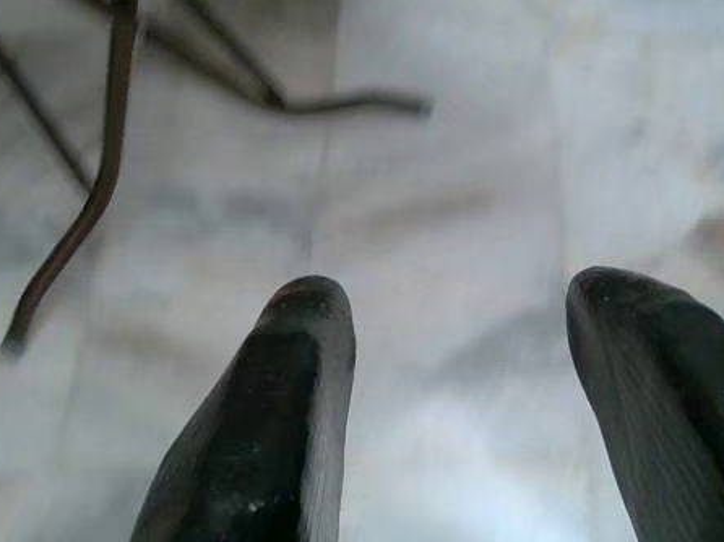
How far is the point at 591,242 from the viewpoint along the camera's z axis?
84.5 cm

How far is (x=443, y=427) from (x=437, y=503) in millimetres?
84

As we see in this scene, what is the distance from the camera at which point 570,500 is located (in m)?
0.72

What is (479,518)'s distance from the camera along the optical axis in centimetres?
72.4

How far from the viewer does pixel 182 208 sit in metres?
0.90

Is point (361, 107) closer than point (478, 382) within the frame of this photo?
No

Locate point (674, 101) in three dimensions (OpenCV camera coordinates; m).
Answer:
(0.456, -0.247, 0.924)

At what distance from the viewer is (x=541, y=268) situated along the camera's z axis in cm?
83.5

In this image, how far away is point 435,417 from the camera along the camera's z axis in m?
0.77

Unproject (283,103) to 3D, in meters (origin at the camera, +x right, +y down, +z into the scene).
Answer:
(-0.115, -0.245, 0.954)

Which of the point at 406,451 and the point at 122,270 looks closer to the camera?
the point at 406,451

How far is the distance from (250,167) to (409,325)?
12.59 inches

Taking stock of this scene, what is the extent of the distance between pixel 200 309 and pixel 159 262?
9.0cm

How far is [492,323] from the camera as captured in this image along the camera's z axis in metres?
0.81

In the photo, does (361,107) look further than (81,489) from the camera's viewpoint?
Yes

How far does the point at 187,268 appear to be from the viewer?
0.87 m

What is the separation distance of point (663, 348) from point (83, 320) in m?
0.88

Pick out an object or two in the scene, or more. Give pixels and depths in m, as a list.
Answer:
- black table legs (114, 64): 0.649 m
